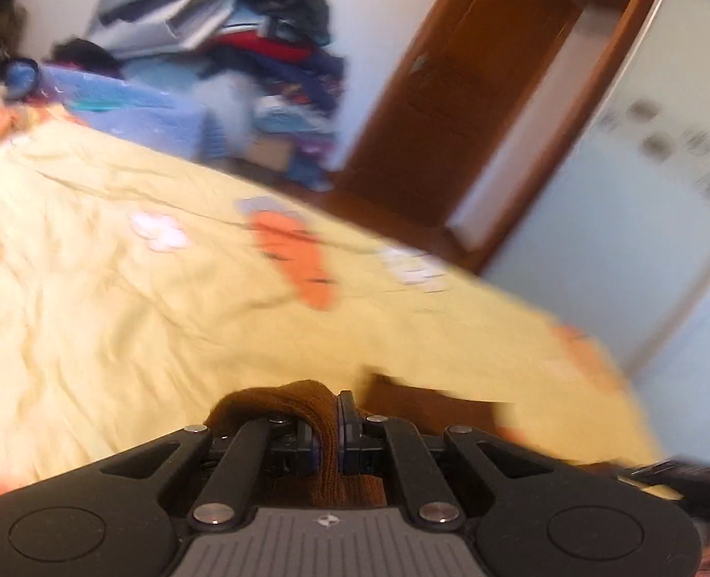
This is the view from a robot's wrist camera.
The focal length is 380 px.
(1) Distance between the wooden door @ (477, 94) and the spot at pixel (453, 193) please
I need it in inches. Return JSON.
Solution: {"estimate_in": 28.9}
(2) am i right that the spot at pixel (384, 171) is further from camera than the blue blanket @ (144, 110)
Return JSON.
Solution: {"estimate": true}
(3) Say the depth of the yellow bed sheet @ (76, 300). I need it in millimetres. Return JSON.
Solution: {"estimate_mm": 223}
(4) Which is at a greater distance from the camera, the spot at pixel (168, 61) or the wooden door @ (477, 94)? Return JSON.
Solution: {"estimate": "wooden door @ (477, 94)"}
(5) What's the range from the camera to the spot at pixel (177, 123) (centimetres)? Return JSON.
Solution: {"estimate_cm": 60.4}
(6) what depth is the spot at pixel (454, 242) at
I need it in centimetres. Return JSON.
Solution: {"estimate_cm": 271.1}
